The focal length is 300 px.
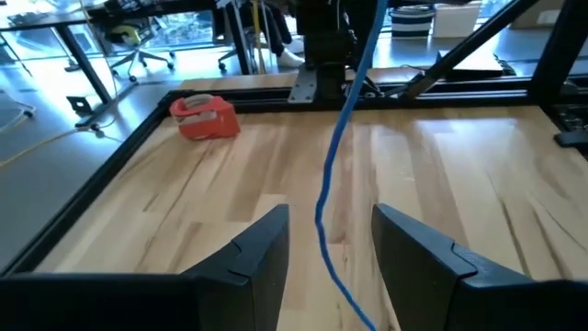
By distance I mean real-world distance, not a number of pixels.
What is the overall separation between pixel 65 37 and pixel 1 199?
49.75 inches

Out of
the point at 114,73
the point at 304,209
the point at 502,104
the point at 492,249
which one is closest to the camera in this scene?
the point at 492,249

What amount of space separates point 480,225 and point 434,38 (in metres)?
2.837

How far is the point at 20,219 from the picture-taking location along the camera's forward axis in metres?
1.702

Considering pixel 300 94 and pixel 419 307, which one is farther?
pixel 300 94

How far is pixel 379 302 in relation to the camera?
0.294 meters

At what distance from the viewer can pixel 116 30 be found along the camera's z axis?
9.142 feet

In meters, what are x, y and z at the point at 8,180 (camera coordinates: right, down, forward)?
(-1.974, 0.083, 2.018)

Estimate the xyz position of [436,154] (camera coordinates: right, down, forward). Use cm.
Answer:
(21.1, -2.2, 44.6)

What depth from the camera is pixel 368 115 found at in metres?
0.548

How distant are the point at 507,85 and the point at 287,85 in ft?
1.377

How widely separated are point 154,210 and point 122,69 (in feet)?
10.966

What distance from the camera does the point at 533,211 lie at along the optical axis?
34.9 centimetres

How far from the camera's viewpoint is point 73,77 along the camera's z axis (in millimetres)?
3324

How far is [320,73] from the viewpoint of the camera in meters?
0.549

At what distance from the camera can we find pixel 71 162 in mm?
2083

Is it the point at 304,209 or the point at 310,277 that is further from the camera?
the point at 304,209

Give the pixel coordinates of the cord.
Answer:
(323, 195)
